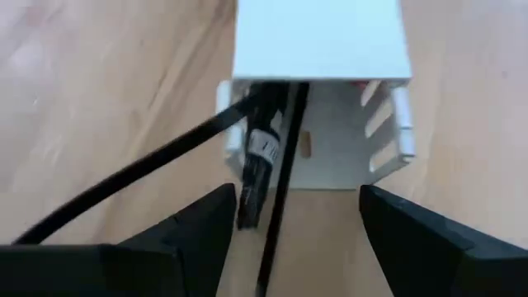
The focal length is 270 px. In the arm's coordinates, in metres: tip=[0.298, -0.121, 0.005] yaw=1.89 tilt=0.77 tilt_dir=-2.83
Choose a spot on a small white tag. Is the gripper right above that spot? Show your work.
Small white tag: at (262, 145)
Spot straight below the gripper: (287, 209)
Gap right in the image ≈ -0.011 m
Gap up in the image ≈ 0.014 m
Image right, in the arm's axes = (cos(yaw), sin(yaw)) = (cos(1.89), sin(1.89)) = (-0.314, 0.949)
Image up, in the arm's axes = (-sin(yaw), cos(yaw)) = (-0.949, -0.314)
Move = gap right × image right + gap up × image up = -0.011 × (-0.314, 0.949) + 0.014 × (-0.949, -0.314) = (-0.010, -0.015) m
New position = tip + move = (0.298, -0.121) + (-0.010, -0.015) = (0.288, -0.136) m
Length of the move = √((-0.010)² + (-0.015)²) = 0.018 m
Lined up (within 0.02 m)? 0.018 < 0.02, so yes
